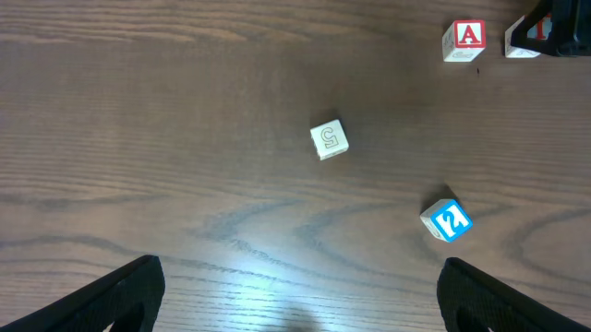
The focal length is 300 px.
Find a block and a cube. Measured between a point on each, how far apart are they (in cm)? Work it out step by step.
Block: pixel (446, 219), depth ≈ 27.8 cm
Cube: pixel (329, 137), depth ≈ 29.3 cm
Gap across the image ≈ 13.3 cm
Depth gap = 29.3 - 27.8 = 1.5 cm
Straight-line distance = sqrt(gap across the image^2 + depth gap^2) = sqrt(13.3^2 + 1.5^2) = 13.4 cm
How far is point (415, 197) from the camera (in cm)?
31.1
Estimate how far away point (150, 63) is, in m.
0.35
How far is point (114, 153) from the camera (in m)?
0.34
